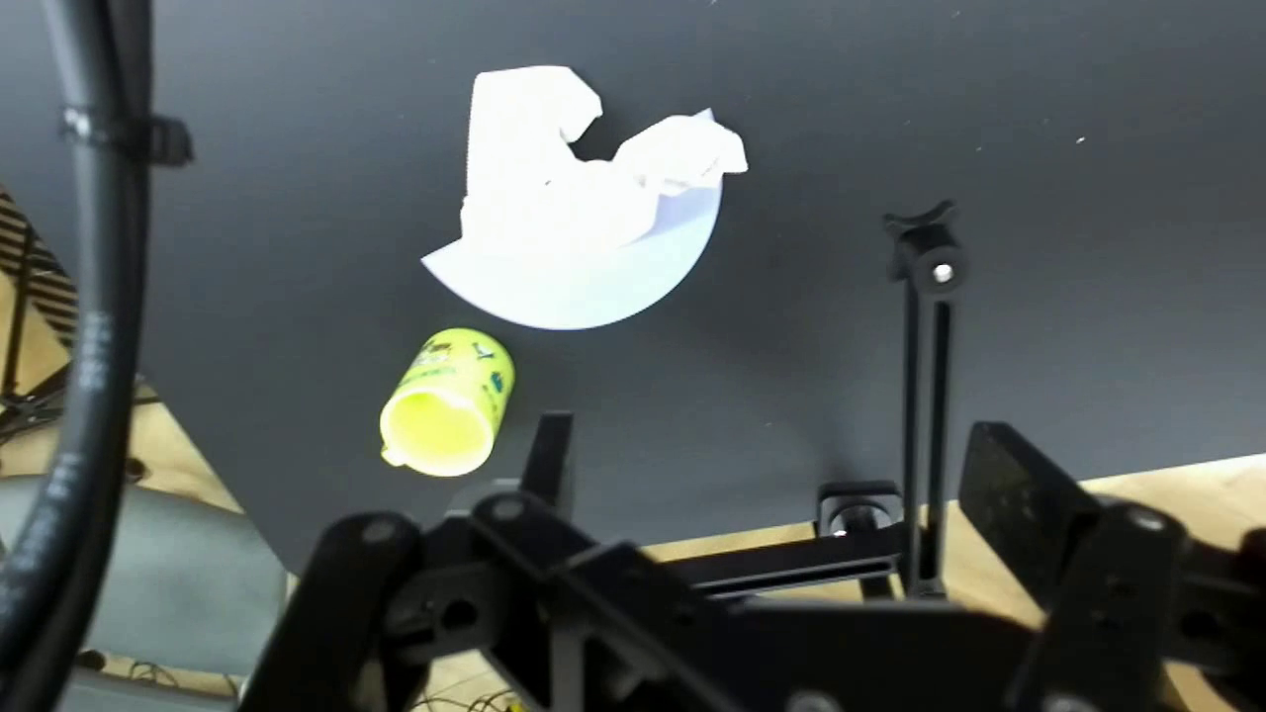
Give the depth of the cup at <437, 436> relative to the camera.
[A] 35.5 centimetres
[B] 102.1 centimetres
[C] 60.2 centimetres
[C] 60.2 centimetres
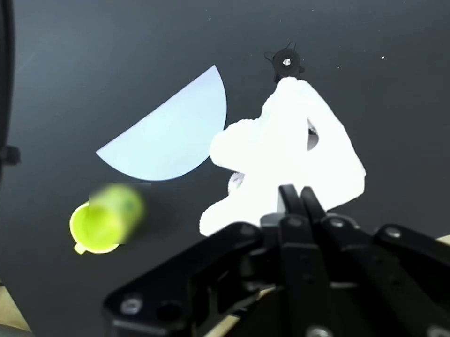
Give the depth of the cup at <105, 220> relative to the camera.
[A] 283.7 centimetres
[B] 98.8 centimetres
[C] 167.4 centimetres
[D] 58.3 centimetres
[D] 58.3 centimetres
